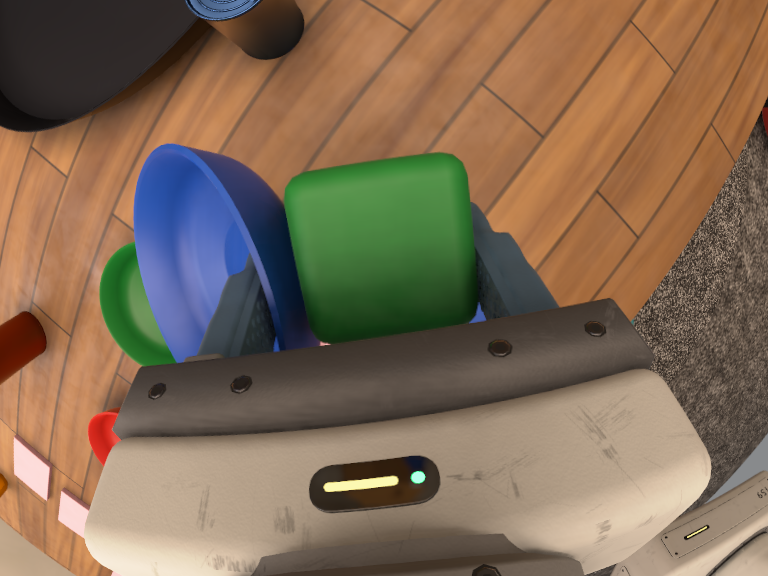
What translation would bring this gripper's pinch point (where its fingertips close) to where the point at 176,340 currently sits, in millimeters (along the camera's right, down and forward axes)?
(-117, 52, 51)

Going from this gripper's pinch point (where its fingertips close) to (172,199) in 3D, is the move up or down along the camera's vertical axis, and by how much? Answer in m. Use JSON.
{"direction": "up", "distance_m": 0.027}

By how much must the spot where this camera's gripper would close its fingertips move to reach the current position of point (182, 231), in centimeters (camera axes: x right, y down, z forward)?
(-10.9, -1.2, 4.4)

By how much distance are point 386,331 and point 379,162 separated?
5.3 centimetres

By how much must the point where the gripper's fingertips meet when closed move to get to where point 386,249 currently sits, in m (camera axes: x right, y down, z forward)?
(0.007, 0.010, -0.046)

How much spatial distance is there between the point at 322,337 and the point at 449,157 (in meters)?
0.07

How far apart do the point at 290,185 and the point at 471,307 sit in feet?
0.22

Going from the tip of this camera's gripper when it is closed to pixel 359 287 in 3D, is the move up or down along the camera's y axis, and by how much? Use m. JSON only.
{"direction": "down", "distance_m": 0.021}

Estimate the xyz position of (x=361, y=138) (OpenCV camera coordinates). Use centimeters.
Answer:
(-2.0, -13.5, 33.8)

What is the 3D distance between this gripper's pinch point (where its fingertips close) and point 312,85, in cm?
23.4

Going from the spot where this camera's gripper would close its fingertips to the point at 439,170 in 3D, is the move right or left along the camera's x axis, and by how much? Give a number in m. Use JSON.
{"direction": "right", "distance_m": 0.023}

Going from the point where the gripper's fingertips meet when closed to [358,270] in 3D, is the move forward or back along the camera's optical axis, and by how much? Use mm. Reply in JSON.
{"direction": "back", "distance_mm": 44}

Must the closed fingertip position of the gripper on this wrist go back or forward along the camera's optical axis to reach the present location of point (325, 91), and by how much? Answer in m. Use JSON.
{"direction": "forward", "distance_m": 0.161}

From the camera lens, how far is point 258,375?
7.4 centimetres

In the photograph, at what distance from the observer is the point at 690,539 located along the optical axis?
352mm

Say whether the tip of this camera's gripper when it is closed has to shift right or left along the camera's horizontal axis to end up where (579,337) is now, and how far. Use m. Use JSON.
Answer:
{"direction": "right", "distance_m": 0.045}

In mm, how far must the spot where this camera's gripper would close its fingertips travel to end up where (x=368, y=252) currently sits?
47

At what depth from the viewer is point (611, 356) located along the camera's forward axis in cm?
6.5

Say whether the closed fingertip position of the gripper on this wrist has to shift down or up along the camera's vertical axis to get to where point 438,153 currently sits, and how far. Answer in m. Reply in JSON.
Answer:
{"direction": "up", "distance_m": 0.020}

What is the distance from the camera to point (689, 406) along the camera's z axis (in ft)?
4.73
